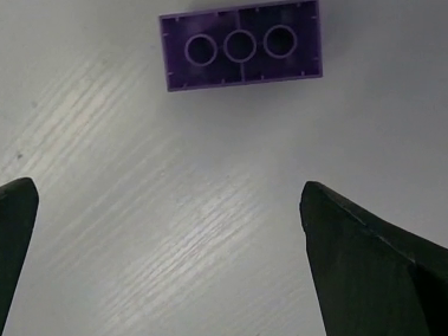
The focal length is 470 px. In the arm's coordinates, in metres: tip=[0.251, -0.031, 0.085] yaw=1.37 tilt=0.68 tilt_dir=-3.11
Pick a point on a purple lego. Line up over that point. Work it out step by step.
Purple lego: pixel (241, 44)
Going straight down, the gripper lands at: (203, 139)
Error right in the picture ~ 0.018 m
Error up in the picture ~ 0.046 m
Picture right, in the arm's axes = (cos(yaw), sin(yaw)) = (cos(1.37), sin(1.37)) = (0.199, 0.980)
Picture up, in the arm's axes = (-sin(yaw), cos(yaw)) = (-0.980, 0.199)
Move = error right * picture right + error up * picture up = 0.018 * (0.199, 0.980) + 0.046 * (-0.980, 0.199) = (-0.041, 0.027) m
Target = tip + move = (0.251, -0.031) + (-0.041, 0.027) = (0.210, -0.004) m
Distance to move = sqrt((-0.041)**2 + 0.027**2) = 0.049 m
Lined up before the move (within 0.02 m)? 0.049 >= 0.02, so no
